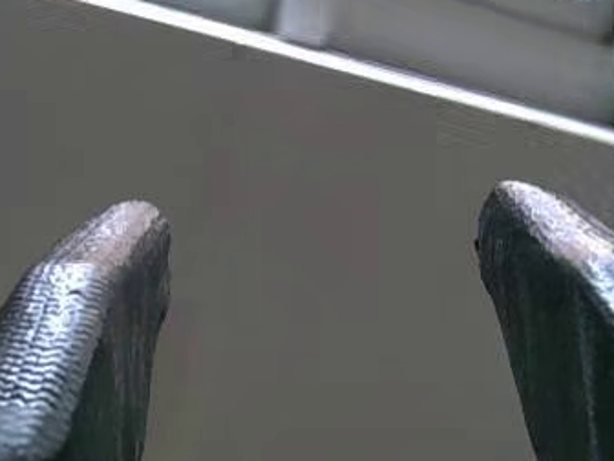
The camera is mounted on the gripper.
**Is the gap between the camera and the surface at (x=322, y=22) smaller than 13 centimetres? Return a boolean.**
false

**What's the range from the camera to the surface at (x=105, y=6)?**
22.5 centimetres

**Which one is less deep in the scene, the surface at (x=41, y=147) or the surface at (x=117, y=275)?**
the surface at (x=117, y=275)

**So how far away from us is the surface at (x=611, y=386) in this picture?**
6.9 centimetres

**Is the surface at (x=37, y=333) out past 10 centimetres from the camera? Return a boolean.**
false

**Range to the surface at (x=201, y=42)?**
23.3 centimetres

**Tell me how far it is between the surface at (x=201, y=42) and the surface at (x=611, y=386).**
19.1 centimetres

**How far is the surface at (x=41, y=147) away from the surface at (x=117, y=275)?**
17.5 centimetres

